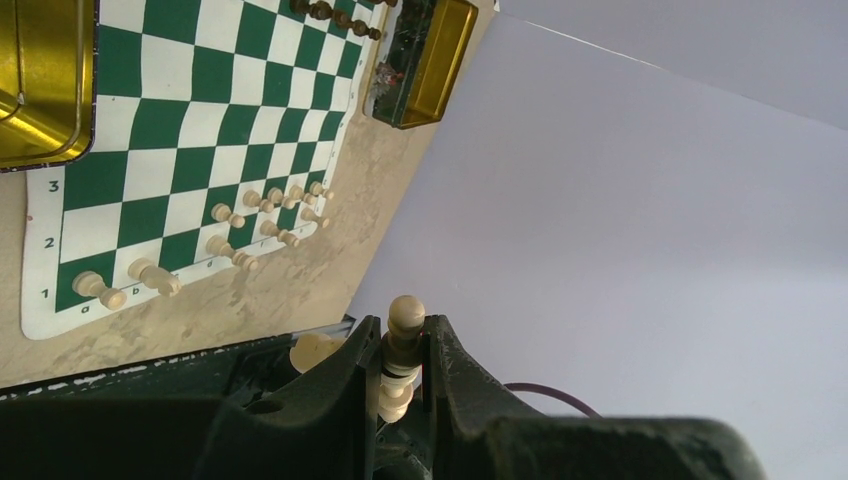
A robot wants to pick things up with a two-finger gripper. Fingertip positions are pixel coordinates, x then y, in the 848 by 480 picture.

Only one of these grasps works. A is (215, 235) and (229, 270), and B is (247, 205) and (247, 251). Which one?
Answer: A

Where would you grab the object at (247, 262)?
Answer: [[206, 269], [245, 233]]

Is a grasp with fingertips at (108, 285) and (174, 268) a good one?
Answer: Yes

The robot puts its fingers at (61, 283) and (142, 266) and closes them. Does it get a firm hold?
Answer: No

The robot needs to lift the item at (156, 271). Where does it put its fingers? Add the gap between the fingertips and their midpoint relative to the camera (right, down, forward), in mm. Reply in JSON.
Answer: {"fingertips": [[128, 300], [160, 244]], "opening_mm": 48, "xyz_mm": [-215, 21, 321]}

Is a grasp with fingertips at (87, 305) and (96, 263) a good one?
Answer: Yes

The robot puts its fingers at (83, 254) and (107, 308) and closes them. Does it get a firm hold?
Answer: Yes

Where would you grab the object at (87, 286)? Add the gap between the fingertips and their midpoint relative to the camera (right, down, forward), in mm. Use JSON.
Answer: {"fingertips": [[69, 306], [112, 264]], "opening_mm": 36, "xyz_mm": [-228, 27, 286]}

